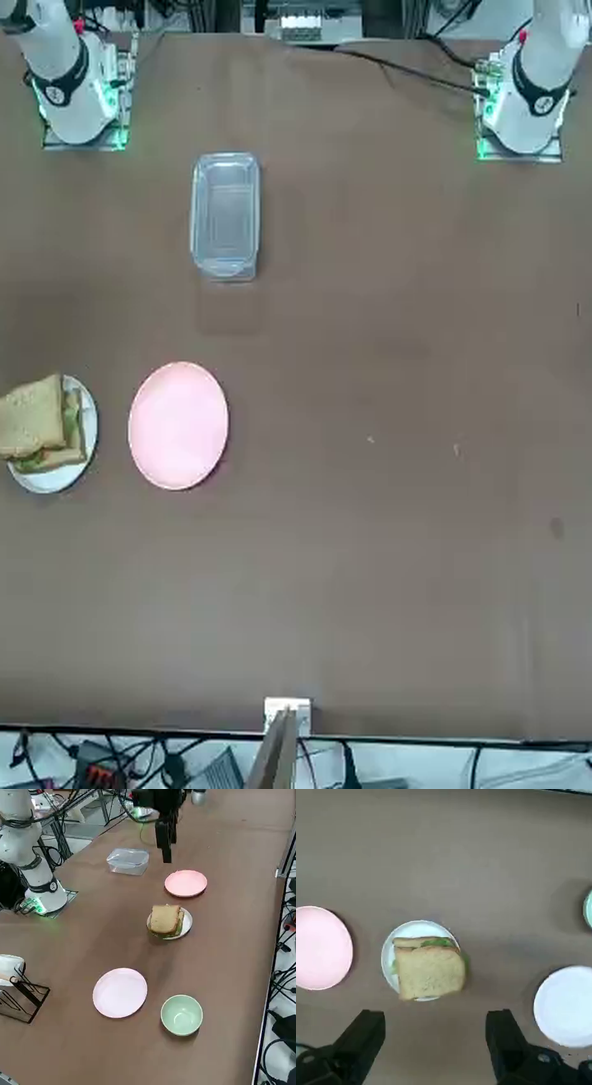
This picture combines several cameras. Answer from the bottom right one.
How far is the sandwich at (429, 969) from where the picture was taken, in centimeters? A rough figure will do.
50 cm
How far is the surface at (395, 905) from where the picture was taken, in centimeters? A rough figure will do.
56 cm
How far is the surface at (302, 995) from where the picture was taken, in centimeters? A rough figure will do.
61 cm
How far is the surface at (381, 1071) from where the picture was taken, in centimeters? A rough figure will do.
61 cm
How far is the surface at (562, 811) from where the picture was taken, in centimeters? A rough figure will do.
49 cm
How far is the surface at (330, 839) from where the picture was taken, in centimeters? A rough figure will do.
56 cm
